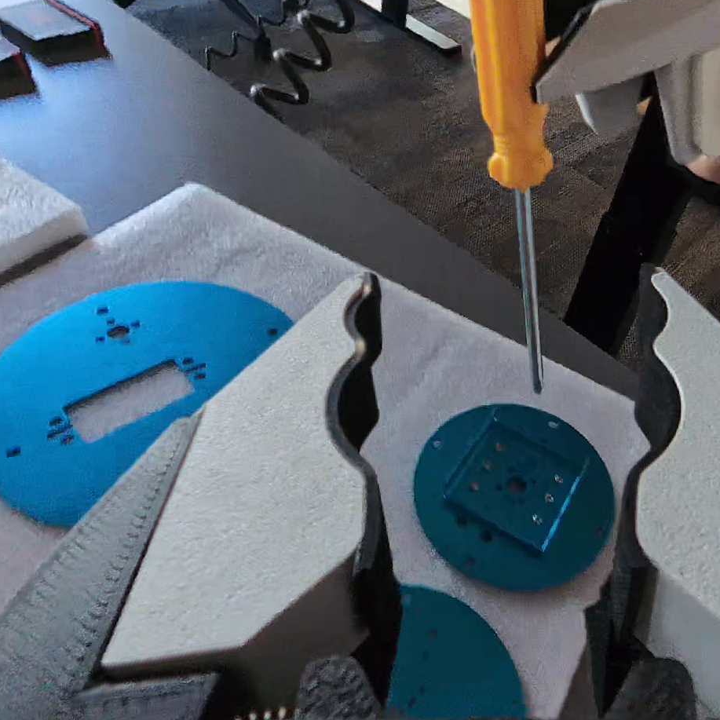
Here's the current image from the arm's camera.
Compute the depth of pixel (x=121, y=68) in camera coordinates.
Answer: 0.453m
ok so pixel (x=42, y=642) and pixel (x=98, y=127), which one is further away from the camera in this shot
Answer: pixel (x=98, y=127)
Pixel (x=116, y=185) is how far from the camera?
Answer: 0.371m
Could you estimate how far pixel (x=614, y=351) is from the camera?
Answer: 0.809m
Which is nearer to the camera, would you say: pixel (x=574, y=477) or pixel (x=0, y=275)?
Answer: pixel (x=574, y=477)
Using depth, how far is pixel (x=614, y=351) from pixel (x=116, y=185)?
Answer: 0.649m
